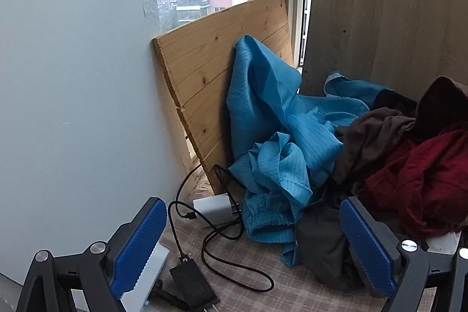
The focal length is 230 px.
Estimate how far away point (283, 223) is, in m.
0.30
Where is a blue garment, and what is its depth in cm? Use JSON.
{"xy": [286, 147], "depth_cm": 26.6}
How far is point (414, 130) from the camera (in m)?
0.28
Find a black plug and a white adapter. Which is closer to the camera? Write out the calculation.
Black plug: at (195, 290), depth ≈ 21.8 cm
White adapter: at (216, 207), depth ≈ 30.6 cm
Depths: 21.8 < 30.6
Closer to the camera: black plug
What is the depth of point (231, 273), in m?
0.27
